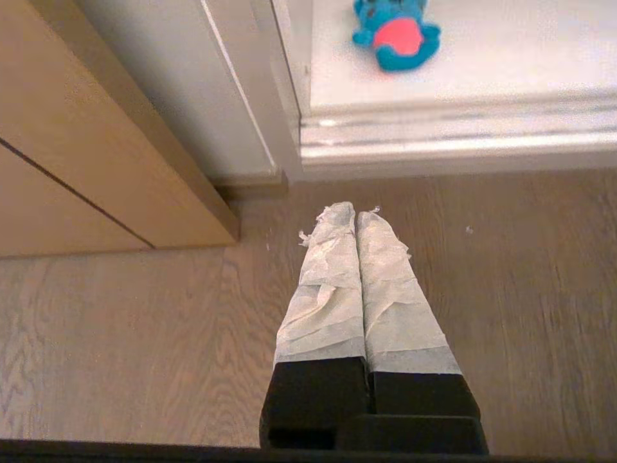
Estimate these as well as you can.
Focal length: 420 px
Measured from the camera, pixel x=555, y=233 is 67.6 centimeters away.
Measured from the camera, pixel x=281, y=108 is 58.8 centimeters away.
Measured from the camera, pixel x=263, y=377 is 65.2 centimeters away.
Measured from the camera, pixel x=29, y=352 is 72.3 centimeters away.
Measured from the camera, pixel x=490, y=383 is 60.8 centimeters away.
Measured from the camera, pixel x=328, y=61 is 76.6 centimeters away.
